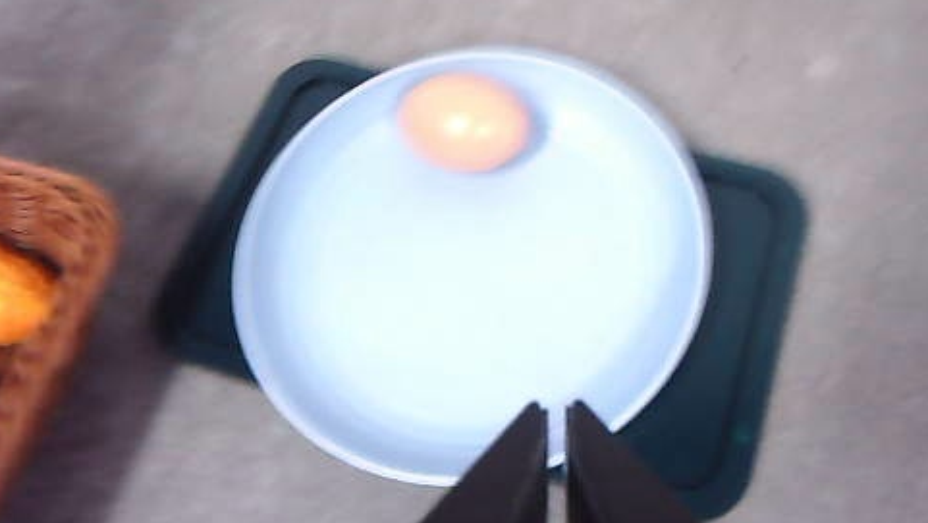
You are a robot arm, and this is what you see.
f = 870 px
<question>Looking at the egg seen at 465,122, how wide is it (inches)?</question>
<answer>2.3 in or so.</answer>
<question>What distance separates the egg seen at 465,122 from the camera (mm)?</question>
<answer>It's 380 mm away.</answer>
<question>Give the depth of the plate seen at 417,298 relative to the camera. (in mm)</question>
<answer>Around 385 mm.</answer>
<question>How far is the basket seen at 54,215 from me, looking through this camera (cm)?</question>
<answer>Maybe 35.5 cm.</answer>
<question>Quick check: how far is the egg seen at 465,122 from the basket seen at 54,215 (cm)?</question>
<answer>My estimate is 17.0 cm.</answer>
